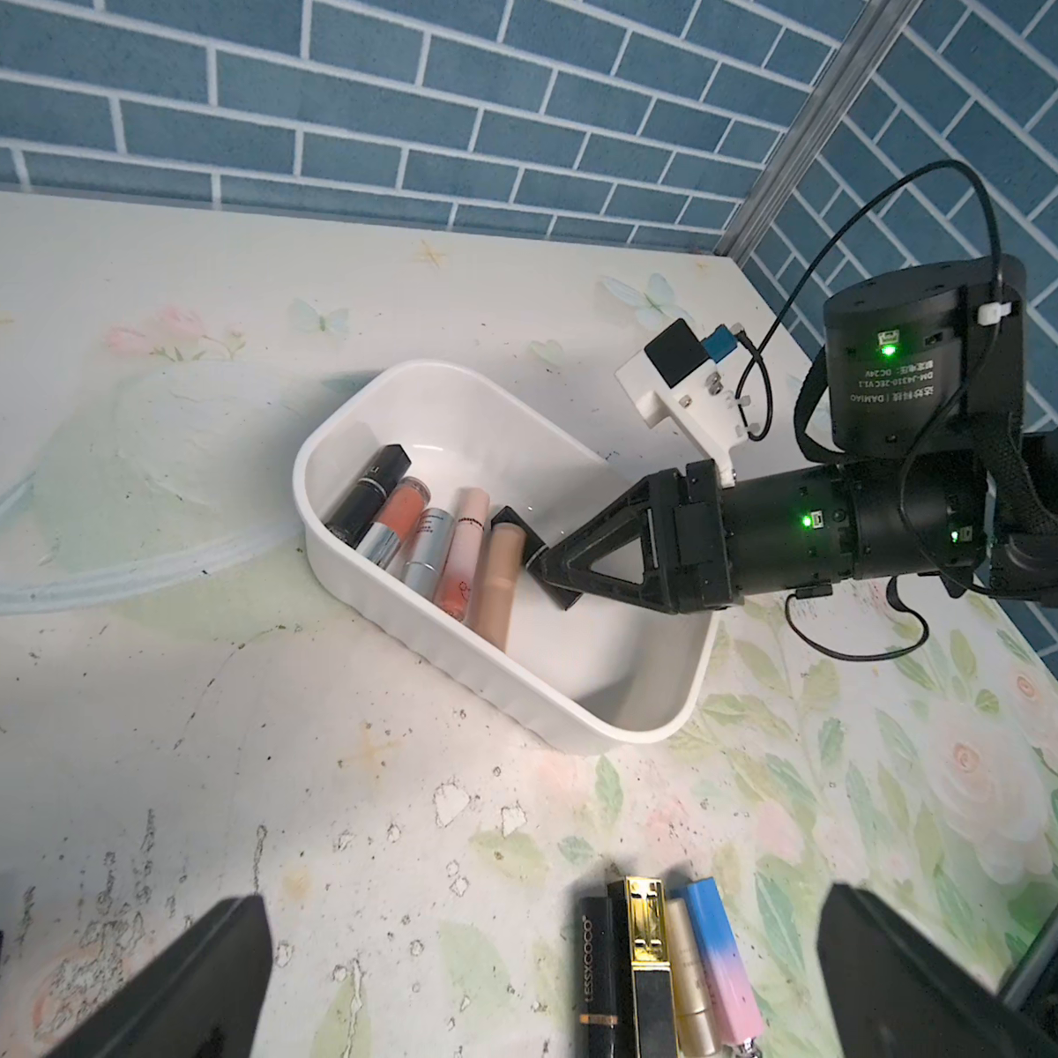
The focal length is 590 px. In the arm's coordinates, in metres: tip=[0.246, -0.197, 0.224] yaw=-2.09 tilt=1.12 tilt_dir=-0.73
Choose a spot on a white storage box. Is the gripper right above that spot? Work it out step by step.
White storage box: at (593, 677)
Where the gripper would land: (345, 969)
Error right in the image ≈ 0.127 m
Error up in the image ≈ 0.149 m
Image right, in the arm's axes = (cos(yaw), sin(yaw)) = (cos(-2.09), sin(-2.09)) = (-0.496, -0.868)
Image up, in the arm's axes = (-sin(yaw), cos(yaw)) = (0.868, -0.496)
Move = error right × image right + error up × image up = 0.127 × (-0.496, -0.868) + 0.149 × (0.868, -0.496) = (0.066, -0.184) m
Goal = tip + move = (0.246, -0.197) + (0.066, -0.184) = (0.312, -0.381) m
Distance to move = √(0.066² + (-0.184)²) = 0.195 m
Lined up (within 0.02 m)? 0.195 ≥ 0.02, so no
